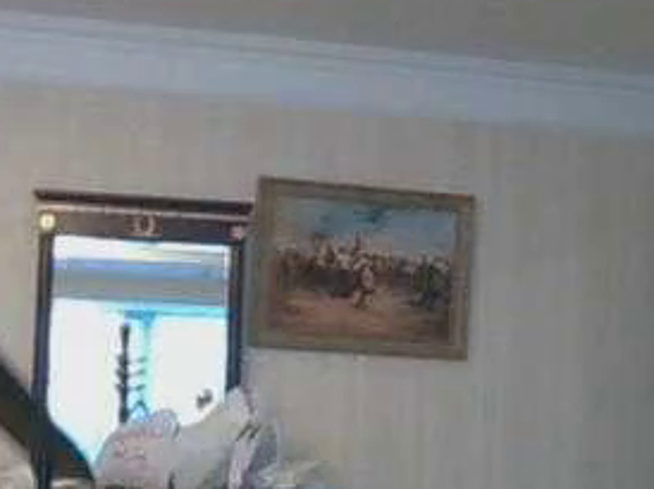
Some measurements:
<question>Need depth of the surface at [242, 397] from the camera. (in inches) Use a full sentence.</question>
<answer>The surface at [242, 397] is at a depth of 118.3in.</answer>
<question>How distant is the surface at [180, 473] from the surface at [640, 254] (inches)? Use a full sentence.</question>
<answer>The estimated distance from the surface at [180, 473] to the surface at [640, 254] is 77.8in.</answer>
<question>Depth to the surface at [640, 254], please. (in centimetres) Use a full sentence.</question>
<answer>The surface at [640, 254] appears at a camera distance of 368.5cm.</answer>
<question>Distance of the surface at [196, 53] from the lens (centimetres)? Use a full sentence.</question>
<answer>The depth of the surface at [196, 53] is 348.4cm.</answer>
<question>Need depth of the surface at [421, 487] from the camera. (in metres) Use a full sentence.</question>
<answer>Measured from the camera, the surface at [421, 487] is 3.385m away.</answer>
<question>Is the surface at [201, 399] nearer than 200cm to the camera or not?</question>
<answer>Nope</answer>
